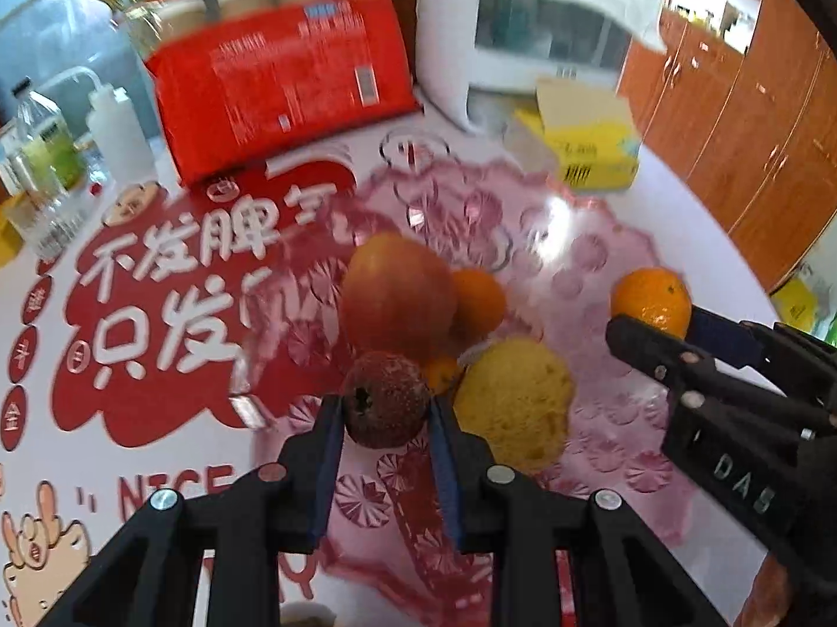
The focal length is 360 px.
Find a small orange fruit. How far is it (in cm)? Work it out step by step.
Position in the image: (481, 297)
Edge pixels: (478, 341), (479, 268)
Span in the image = √((479 − 478)² + (341 − 268)²) = 73 px
Physical span ≈ 4.4 cm
Distance = focal length × physical span ÷ span in the image = 360 × 4.4 ÷ 73 = 21.7 cm
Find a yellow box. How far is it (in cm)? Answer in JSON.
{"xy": [585, 123], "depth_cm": 29.9}
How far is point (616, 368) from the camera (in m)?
0.200
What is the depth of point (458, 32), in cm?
27.5
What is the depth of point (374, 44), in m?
0.310
